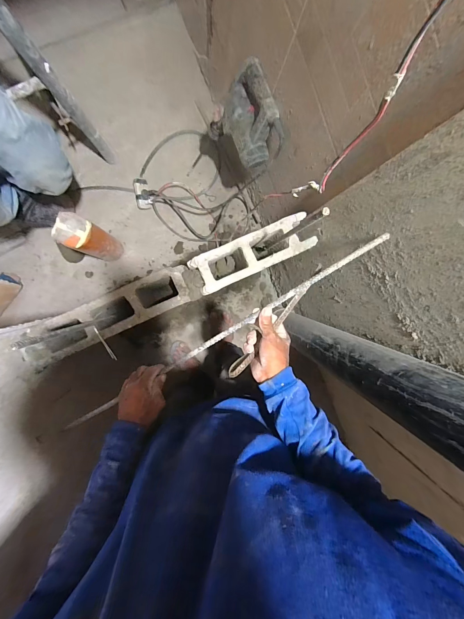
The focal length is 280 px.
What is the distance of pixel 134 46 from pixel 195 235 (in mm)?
844

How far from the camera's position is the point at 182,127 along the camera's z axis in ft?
4.070

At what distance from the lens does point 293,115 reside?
673mm

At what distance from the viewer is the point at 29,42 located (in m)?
0.614

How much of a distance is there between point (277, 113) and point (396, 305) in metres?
0.569

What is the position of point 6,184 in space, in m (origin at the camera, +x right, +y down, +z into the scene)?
(-0.629, -0.348, 0.777)

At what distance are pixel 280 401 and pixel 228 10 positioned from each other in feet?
3.389

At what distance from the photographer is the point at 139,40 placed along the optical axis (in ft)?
3.968

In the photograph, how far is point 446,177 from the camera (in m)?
0.332

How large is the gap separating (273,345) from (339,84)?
18.40 inches

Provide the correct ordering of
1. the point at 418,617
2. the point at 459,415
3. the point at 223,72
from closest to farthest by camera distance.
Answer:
the point at 418,617
the point at 459,415
the point at 223,72

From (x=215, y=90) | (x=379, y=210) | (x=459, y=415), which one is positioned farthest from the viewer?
(x=215, y=90)

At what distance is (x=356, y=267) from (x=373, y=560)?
0.500 metres

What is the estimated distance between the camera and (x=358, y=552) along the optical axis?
0.223 meters

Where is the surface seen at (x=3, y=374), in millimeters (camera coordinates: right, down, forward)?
(-456, 129, 557)

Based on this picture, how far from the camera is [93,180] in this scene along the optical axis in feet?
4.068

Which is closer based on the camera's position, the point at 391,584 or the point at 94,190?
the point at 391,584

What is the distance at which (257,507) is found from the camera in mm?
263

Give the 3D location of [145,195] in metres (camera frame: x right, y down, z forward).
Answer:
(-0.375, -0.491, 1.206)

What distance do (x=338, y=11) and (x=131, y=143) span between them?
1.016 meters

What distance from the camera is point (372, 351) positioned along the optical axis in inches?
20.93

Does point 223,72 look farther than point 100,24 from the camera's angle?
No
